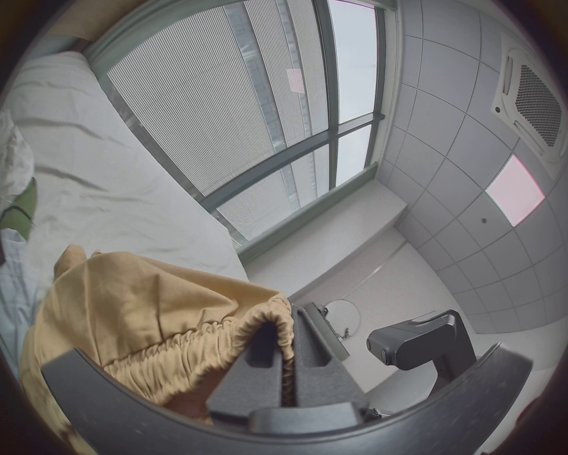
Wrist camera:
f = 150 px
Q: Is the distance from the camera to pixel x=271, y=192 greater than the distance to pixel x=179, y=145? Reply YES or NO.
A: YES
Q: Tell me the distance from the viewpoint to pixel x=388, y=192. Give it in cm. Leave out the unit.
A: 232
Q: Quick one: depth of pixel x=407, y=318 in cm? Leave out the unit.
A: 195
Q: How much distance separates the camera from pixel x=342, y=264 in cm? Leave out the unit.
A: 223
Q: How far off is pixel x=342, y=164 from whoever took this picture in cm? Leave out the unit.
A: 209
Q: Work out how far pixel x=343, y=177 is from the camera's viewpoint. Give it in cm. Leave out the unit.
A: 232
Q: Determine the distance from pixel x=388, y=192 to pixel x=342, y=164. Give it in cm. Leave out the unit.
A: 104
Q: Q: distance between pixel x=407, y=318 and pixel x=342, y=264 in cm? Leave out the unit.
A: 165
